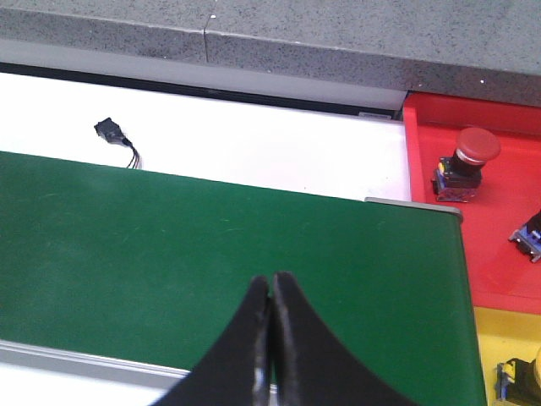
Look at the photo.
- For a narrow frame that holds only half the photo, left or right, which half should go in so the part of the red tray at (504, 278) is excluded?
- Left
- From the camera's view, which way should the gripper move to get away from the red button at (478, 144): left or right?
- Left
